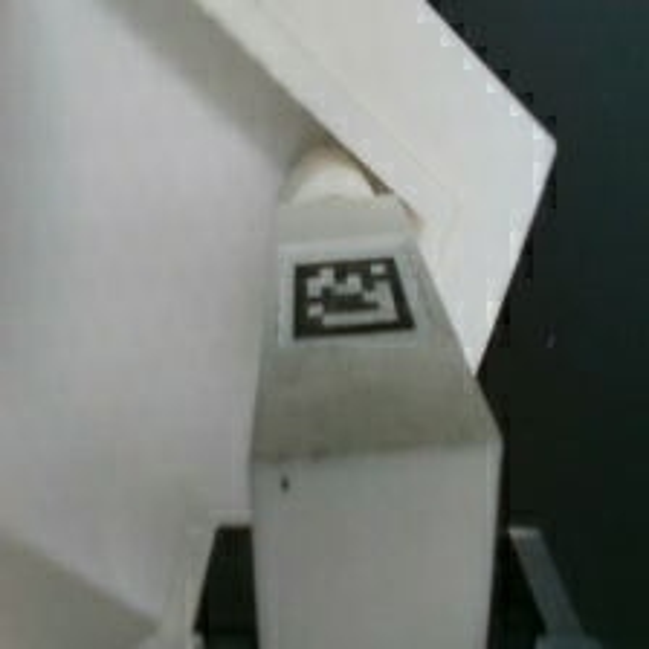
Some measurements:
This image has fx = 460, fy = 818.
**Question:** Estimate the depth separation of point (633, 546) relative to point (624, 134).
**Answer:** about 0.034 m

**Question:** How far into the scene is point (621, 53), counting from the camera?
**Answer:** about 0.154 m

**Question:** Tell me if point (50, 241) is farther away than point (546, 441). Reply YES or NO.
**Answer:** NO

**Question:** From where this photo was taken, how far away is point (123, 163)?
**Answer:** about 0.147 m

**Question:** How far back from the lens is point (227, 389)?
**Answer:** about 0.164 m

**Question:** How far does point (633, 546) sit from point (546, 441)?
**Answer:** about 0.053 m

